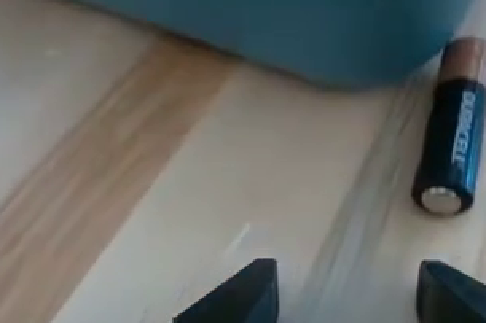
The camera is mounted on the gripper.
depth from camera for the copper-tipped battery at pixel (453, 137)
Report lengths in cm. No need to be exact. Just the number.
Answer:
12
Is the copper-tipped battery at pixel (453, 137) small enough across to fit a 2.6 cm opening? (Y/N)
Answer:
Y
